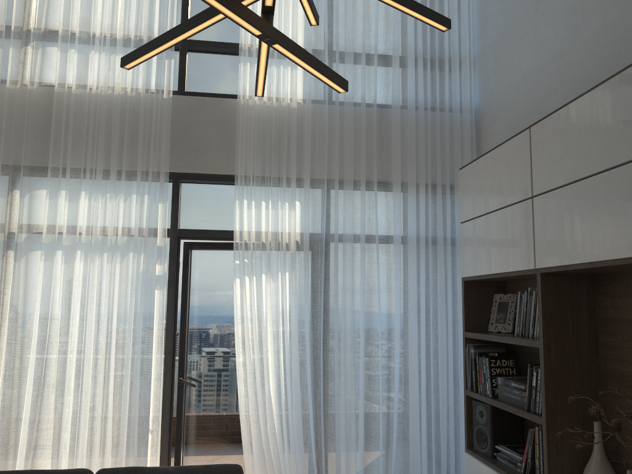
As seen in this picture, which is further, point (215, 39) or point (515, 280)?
point (215, 39)

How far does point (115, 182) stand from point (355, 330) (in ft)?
6.79

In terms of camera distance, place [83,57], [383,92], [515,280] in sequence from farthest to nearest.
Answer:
[383,92]
[83,57]
[515,280]

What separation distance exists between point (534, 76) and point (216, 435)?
11.5 feet

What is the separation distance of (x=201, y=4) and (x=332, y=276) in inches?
98.5

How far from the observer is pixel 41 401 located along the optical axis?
3.81 m

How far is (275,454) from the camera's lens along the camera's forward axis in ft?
12.1

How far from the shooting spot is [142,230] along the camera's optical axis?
4.06 meters

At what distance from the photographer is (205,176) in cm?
428

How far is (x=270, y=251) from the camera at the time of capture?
164 inches

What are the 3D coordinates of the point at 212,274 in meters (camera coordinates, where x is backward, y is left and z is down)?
(-4.42, 0.84, 0.30)

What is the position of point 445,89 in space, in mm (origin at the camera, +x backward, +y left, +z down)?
(-4427, -1046, -1196)

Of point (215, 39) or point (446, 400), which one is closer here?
point (446, 400)

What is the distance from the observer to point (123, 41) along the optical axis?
412cm

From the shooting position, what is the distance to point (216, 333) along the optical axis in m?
4.36

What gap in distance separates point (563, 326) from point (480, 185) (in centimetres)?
111

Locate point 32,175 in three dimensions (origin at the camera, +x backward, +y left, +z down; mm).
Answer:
(-3990, 2067, -448)

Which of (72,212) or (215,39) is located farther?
(215,39)

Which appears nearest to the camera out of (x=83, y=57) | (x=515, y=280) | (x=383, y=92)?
(x=515, y=280)

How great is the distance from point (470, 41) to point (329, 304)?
2451 mm

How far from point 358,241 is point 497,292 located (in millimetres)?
1074

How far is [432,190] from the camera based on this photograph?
442 centimetres

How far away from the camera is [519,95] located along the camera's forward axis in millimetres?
3830
